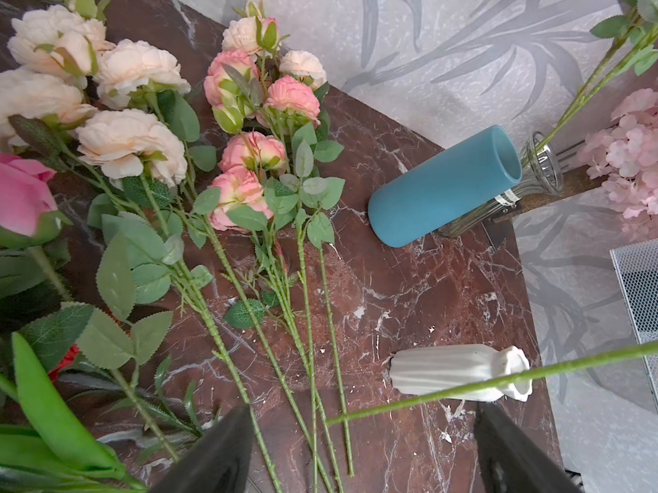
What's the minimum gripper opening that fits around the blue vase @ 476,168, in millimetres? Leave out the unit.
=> 83
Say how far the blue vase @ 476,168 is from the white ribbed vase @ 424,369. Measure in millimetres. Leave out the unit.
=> 244
